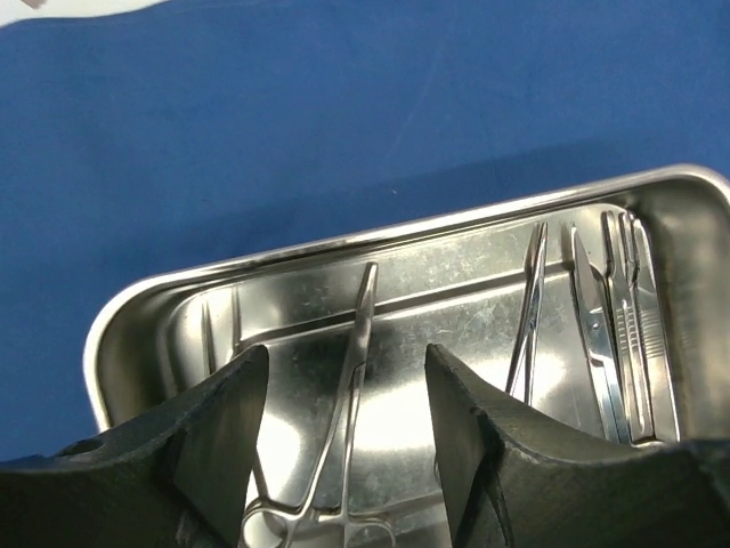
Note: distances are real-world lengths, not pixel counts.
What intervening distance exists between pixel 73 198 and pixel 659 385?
276 mm

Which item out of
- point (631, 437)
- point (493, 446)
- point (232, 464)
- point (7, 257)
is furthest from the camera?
point (631, 437)

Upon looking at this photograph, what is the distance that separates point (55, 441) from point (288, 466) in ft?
0.319

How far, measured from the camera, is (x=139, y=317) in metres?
0.172

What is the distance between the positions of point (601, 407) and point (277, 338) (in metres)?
0.155

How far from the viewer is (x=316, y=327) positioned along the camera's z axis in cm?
19.5

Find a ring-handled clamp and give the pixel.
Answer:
[362, 331]

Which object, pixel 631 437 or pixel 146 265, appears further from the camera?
pixel 631 437

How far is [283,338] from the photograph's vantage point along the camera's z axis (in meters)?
0.193

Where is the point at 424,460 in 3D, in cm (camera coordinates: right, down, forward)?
(2.4, 8.4, 20.3)

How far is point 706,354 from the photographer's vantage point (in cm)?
20.4

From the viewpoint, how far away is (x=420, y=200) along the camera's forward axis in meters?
0.196

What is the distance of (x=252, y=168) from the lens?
0.188 metres

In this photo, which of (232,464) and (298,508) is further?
(298,508)

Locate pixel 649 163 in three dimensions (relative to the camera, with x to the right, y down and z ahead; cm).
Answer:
(13.0, -5.4, 20.7)

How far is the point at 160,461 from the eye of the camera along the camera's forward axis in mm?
69

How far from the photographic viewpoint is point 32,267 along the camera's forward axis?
181 millimetres

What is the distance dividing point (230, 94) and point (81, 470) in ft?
0.559
